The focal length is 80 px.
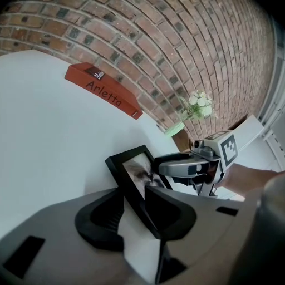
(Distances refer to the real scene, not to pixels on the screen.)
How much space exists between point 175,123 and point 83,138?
480 millimetres

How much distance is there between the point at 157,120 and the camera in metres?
0.55

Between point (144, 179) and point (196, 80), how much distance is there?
21.78 inches

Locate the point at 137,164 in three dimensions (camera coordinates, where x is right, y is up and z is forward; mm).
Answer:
(-8, -39, 150)

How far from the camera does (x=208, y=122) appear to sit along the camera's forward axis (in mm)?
702

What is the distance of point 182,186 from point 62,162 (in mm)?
362

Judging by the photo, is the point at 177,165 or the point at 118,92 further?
the point at 118,92

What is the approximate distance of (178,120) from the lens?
47.5 centimetres

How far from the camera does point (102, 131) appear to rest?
0.467ft

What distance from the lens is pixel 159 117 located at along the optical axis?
532 millimetres

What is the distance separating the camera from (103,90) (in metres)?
0.19

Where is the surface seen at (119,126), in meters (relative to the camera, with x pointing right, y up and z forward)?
(-0.054, 0.040, 0.197)

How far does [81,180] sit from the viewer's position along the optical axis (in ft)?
0.25

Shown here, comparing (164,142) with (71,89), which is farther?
(164,142)

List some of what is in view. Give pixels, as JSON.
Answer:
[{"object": "red-brown brick wall", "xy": [175, 50]}]

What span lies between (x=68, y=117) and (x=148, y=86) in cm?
37.8

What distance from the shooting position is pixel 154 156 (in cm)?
24.9

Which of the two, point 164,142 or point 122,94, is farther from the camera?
point 164,142
